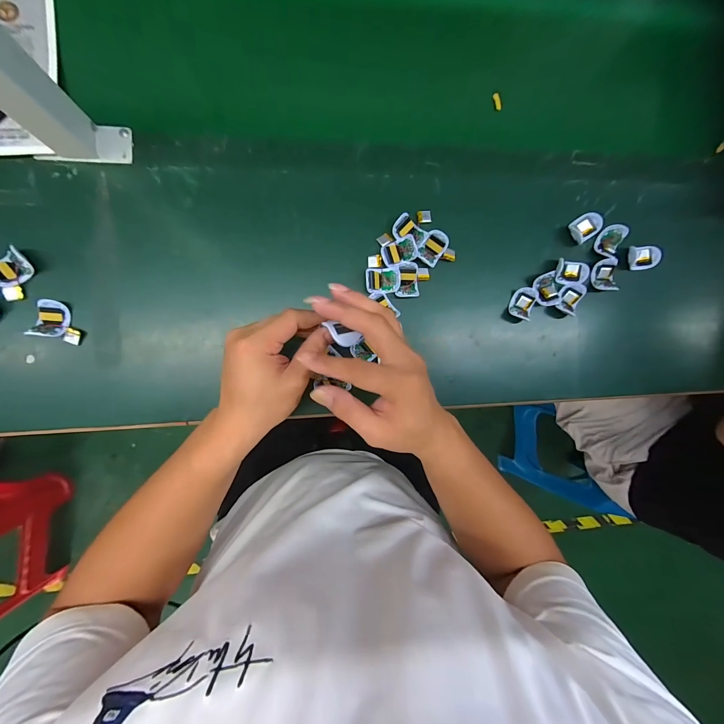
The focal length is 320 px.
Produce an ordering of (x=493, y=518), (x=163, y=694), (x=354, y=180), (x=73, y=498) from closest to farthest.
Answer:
(x=163, y=694)
(x=493, y=518)
(x=354, y=180)
(x=73, y=498)

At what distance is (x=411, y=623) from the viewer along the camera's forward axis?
21.0 cm

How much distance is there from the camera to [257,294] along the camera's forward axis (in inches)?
15.26

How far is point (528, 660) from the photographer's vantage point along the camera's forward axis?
201 mm

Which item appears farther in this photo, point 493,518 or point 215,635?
point 493,518

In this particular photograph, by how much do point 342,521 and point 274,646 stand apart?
14.5 cm

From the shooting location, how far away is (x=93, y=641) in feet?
0.764

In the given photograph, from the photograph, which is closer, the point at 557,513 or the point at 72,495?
the point at 72,495

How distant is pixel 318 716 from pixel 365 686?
0.027 m

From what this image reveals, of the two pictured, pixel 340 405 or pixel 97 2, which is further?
pixel 97 2

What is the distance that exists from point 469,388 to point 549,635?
9.81 inches

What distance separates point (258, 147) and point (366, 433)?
13.80 inches

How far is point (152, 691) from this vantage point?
6.81 inches

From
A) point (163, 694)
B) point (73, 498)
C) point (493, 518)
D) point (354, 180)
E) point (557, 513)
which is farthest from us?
point (557, 513)

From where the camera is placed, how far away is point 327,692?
0.168 meters

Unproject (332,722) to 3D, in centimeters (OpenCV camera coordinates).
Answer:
(-1.5, 17.6, 15.5)

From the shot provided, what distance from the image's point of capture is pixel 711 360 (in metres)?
0.503

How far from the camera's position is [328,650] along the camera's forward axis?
0.190m

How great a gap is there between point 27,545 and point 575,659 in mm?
1327

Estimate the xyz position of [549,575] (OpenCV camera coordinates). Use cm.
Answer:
(17.8, 20.3, 30.1)

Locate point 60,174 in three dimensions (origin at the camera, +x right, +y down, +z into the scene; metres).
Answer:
(-0.330, -0.206, 0.347)

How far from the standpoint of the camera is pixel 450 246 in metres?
0.401

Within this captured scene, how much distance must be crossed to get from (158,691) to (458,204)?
1.638ft
